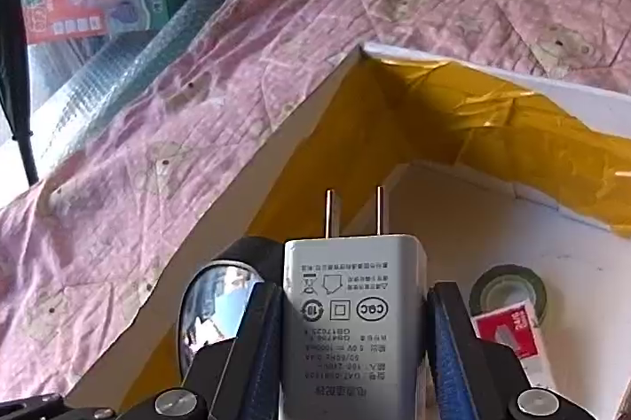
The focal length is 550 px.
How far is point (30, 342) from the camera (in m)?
0.429
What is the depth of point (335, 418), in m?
0.105
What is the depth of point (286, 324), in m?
0.115
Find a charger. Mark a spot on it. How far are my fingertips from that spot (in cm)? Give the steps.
Where the fingertips would meet: pixel (353, 309), depth: about 12.9 cm
Charger: pixel (354, 291), depth: about 11.4 cm
Ahead = object depth - fingertip depth = 11.4 - 12.9 = -1.5 cm
Right of the fingertips: about 0.0 cm
Down from the fingertips: about -0.8 cm
Straight-line distance = sqrt(ahead^2 + right^2 + down^2) = sqrt((-1.5)^2 + 0.0^2 + (-0.8)^2) = 1.7 cm
